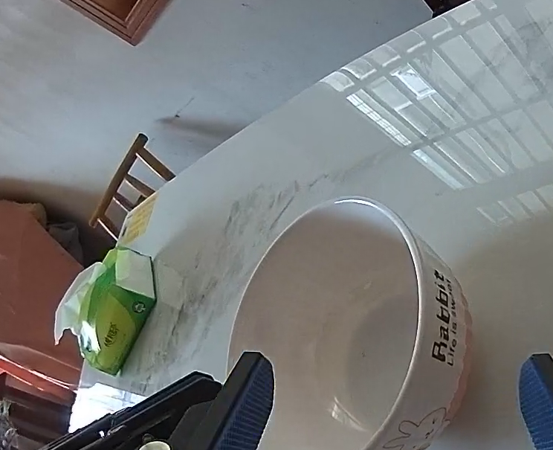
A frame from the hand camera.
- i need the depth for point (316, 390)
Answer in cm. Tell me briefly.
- The distance from the camera to point (316, 390) is 21 cm.
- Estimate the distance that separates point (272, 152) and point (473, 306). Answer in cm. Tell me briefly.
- Point (272, 152) and point (473, 306) are 27 cm apart.
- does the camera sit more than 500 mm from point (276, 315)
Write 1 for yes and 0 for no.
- 0
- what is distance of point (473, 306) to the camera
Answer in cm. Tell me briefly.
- Point (473, 306) appears at a camera distance of 18 cm.
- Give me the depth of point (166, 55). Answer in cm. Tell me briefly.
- The depth of point (166, 55) is 119 cm.
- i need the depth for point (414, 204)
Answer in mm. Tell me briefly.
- The range from the camera to point (414, 204) is 236 mm.
